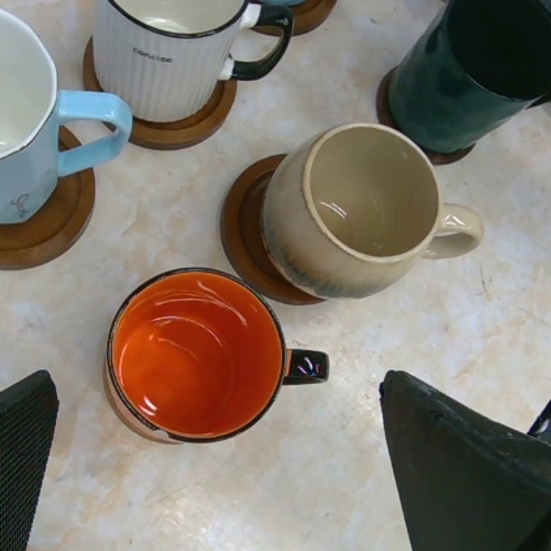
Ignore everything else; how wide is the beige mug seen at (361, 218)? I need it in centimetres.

About 10.6 centimetres.

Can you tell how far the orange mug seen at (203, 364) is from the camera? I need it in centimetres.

Close to 35.7 centimetres.

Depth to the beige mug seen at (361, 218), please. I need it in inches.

Close to 14.7 inches.

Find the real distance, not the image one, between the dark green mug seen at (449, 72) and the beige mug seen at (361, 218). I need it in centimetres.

Straight line: 10.7 centimetres.

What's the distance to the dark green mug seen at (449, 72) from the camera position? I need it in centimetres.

I'd say 35.9 centimetres.

